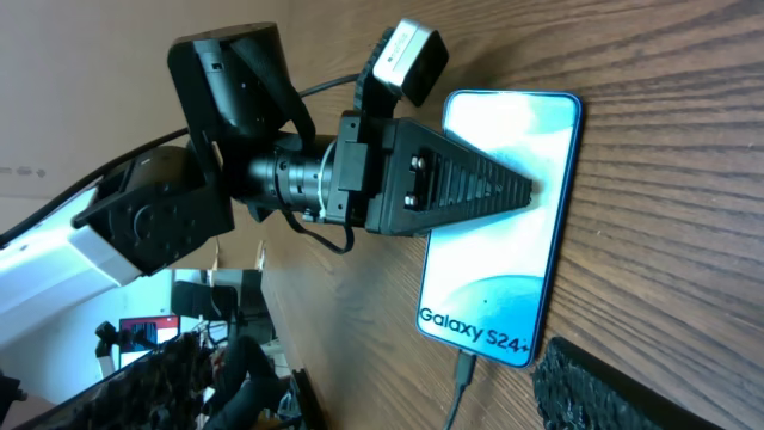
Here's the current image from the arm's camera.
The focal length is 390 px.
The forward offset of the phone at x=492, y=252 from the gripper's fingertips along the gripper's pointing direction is 14 centimeters.
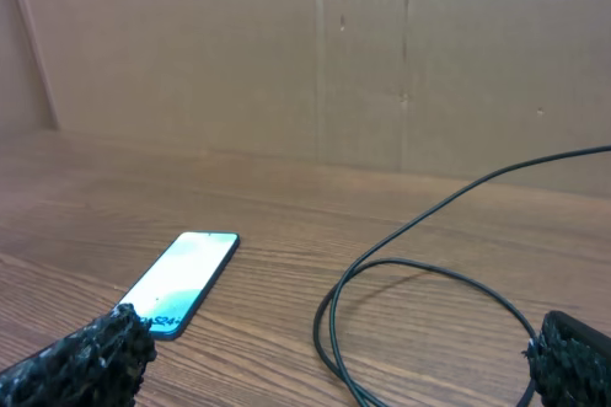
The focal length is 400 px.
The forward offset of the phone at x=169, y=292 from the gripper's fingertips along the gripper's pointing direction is 23 centimeters.
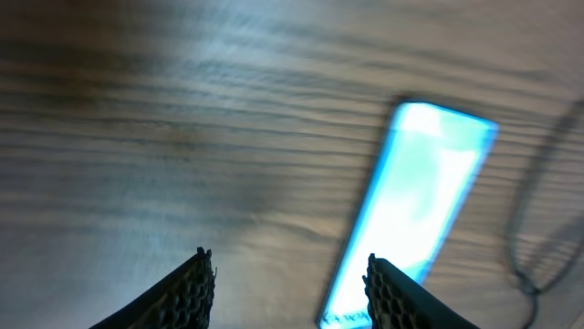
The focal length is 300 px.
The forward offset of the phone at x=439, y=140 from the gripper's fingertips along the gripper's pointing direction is 8 centimeters.
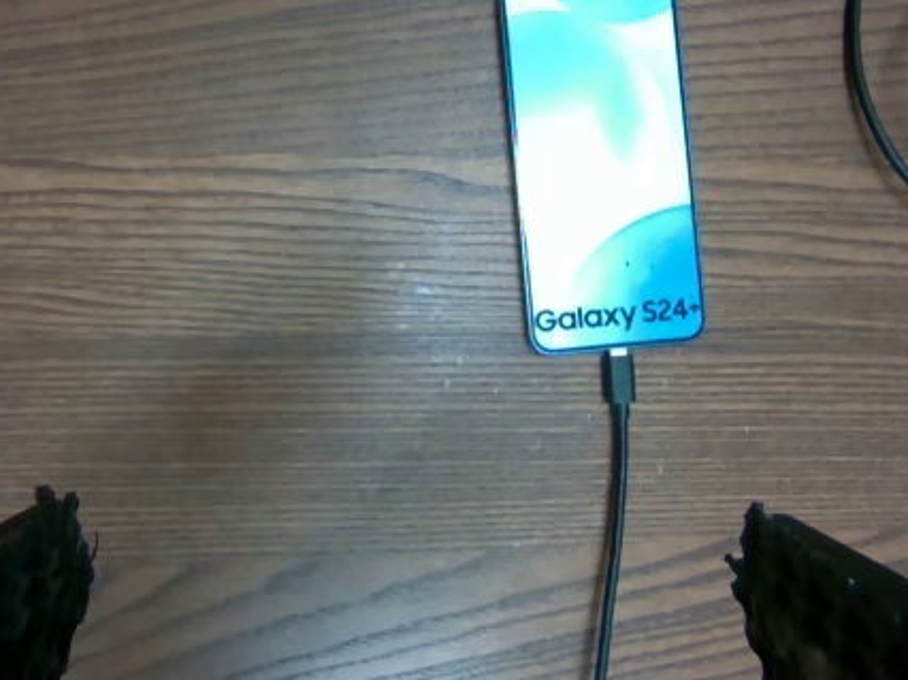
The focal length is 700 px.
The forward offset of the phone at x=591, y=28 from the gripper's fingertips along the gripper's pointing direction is 24 centimeters.
